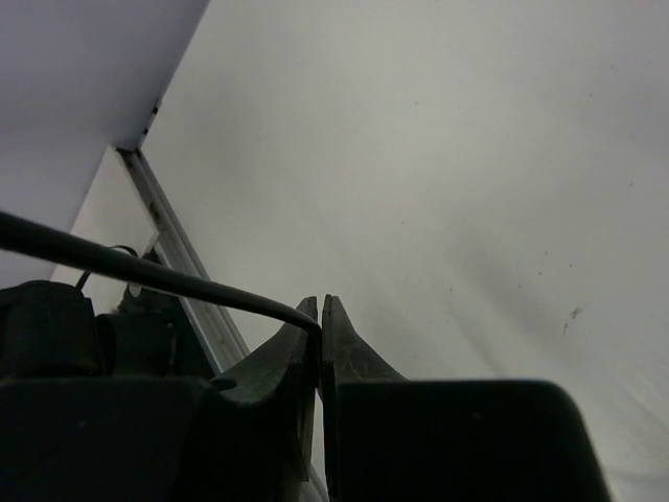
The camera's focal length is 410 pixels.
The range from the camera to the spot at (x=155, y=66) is 48.2 cm.
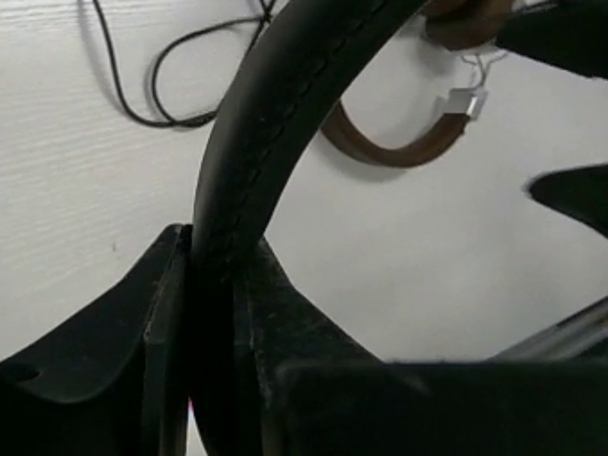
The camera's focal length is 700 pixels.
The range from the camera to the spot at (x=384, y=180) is 57.4 cm.
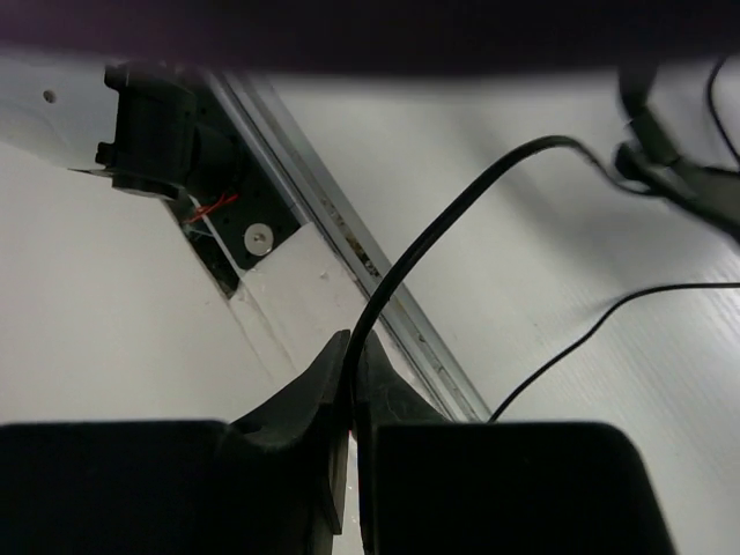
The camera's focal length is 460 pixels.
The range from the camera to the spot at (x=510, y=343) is 35.2 cm.
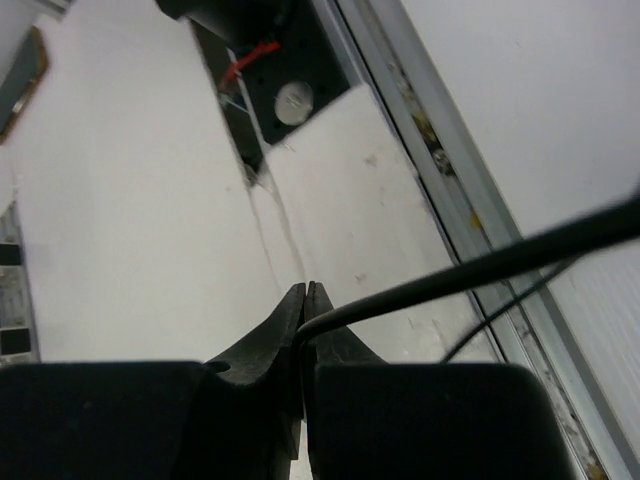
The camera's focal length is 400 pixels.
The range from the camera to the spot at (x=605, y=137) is 17.3 cm.
